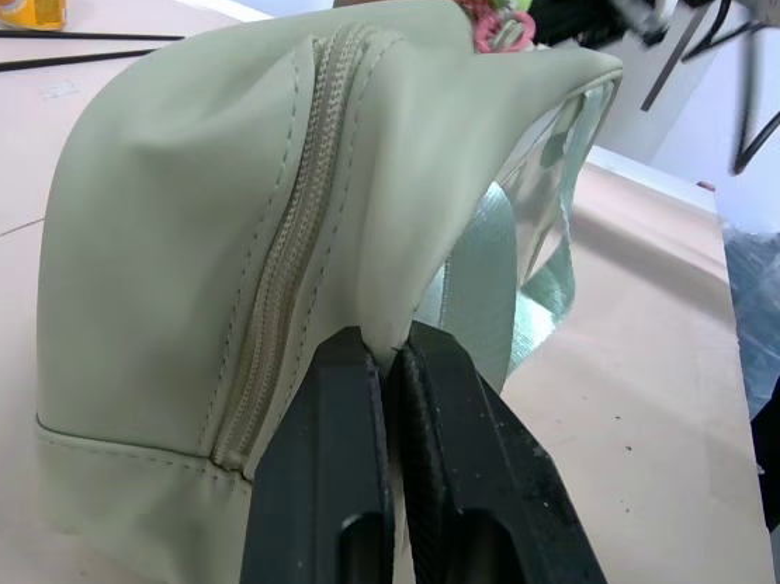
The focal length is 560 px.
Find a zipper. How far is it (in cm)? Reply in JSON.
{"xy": [338, 52], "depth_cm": 9.8}
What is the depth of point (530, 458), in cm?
6.4
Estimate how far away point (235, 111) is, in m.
0.097
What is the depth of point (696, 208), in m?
0.608
